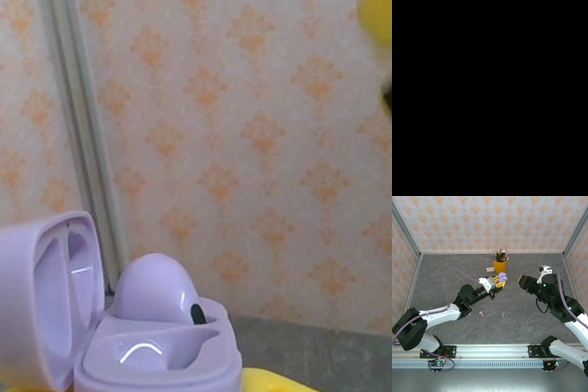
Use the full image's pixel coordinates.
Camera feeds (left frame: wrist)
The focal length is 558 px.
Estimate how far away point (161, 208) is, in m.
0.796
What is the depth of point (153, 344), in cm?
7.0
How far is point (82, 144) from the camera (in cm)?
80.0
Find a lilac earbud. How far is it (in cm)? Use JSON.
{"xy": [156, 282], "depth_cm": 8.1}
